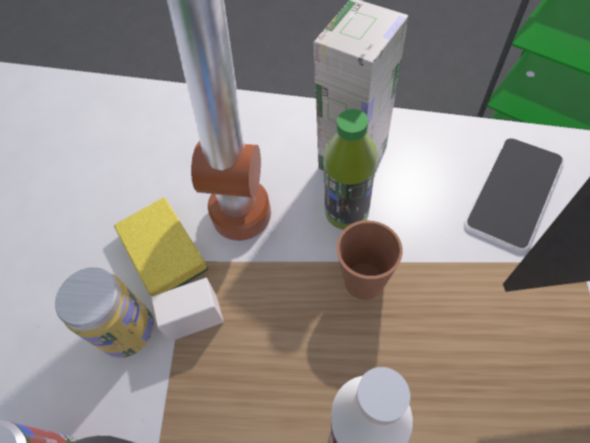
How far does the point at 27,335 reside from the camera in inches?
21.75

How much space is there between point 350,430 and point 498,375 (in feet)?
0.789

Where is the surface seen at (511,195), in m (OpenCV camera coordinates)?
(0.267, -0.033, 0.598)

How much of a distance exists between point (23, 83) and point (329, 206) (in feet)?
1.885

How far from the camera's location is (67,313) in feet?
1.456

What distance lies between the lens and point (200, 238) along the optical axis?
0.604m

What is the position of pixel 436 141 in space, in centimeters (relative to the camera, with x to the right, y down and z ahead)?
(19.3, -10.9, 65.7)

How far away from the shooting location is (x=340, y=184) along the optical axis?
51.3 centimetres

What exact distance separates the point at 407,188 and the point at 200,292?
0.297m

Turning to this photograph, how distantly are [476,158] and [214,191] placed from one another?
354mm

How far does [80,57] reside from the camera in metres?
2.073

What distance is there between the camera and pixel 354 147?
1.563ft

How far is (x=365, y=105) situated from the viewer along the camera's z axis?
0.497 meters

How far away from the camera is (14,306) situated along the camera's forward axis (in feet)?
1.876

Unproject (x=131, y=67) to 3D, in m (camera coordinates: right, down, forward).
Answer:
(-0.705, -0.661, 2.017)

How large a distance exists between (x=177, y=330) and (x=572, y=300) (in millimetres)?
437

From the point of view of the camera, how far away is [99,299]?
449 millimetres
